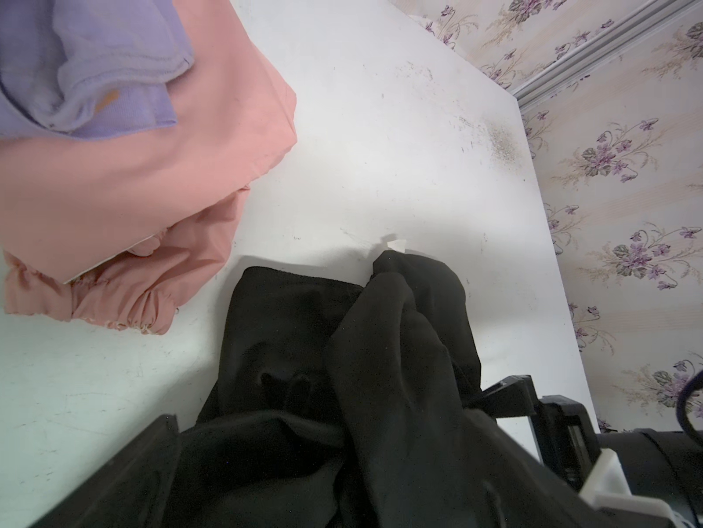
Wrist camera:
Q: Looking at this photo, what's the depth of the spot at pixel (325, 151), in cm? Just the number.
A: 32.5
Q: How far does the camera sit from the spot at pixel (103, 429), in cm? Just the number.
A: 16.5
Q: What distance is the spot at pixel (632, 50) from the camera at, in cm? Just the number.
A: 66.4
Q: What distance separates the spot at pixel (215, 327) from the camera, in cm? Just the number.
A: 21.6
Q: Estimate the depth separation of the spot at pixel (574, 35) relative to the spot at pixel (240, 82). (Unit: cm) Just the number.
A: 44.7
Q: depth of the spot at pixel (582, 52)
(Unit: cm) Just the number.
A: 70.0
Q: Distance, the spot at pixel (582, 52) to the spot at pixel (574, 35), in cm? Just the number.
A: 4.8
